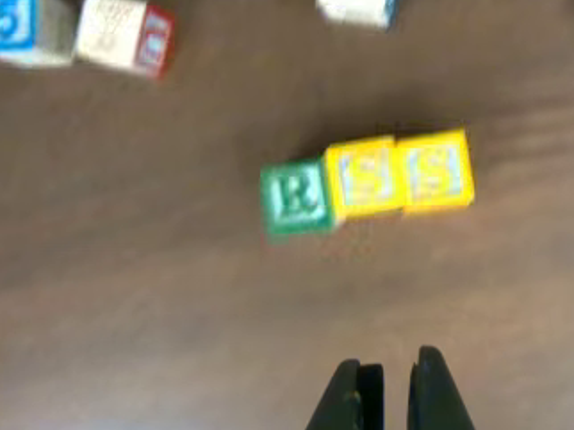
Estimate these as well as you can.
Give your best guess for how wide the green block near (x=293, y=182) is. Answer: 3.0 cm.
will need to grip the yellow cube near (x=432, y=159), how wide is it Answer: 3.0 cm.
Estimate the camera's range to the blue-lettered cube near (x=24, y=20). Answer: 27.2 cm.
